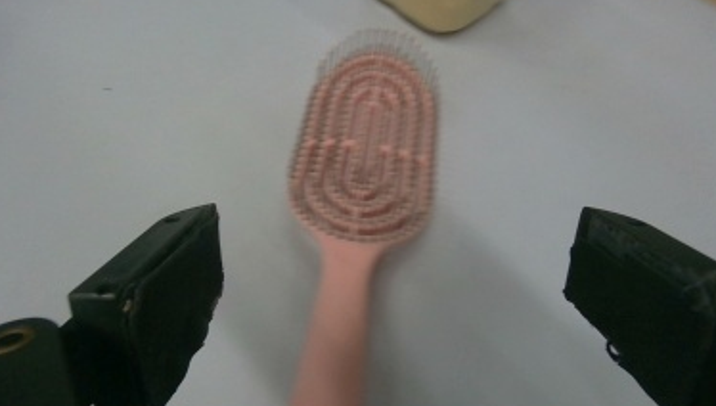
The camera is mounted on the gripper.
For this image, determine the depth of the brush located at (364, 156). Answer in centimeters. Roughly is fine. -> 22 centimeters.
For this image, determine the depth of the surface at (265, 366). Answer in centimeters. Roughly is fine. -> 17 centimeters.
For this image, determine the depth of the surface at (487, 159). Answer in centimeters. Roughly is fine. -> 23 centimeters.
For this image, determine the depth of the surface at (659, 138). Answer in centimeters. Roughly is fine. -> 25 centimeters.
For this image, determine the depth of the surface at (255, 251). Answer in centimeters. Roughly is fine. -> 20 centimeters.
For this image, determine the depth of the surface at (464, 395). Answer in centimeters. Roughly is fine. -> 17 centimeters.
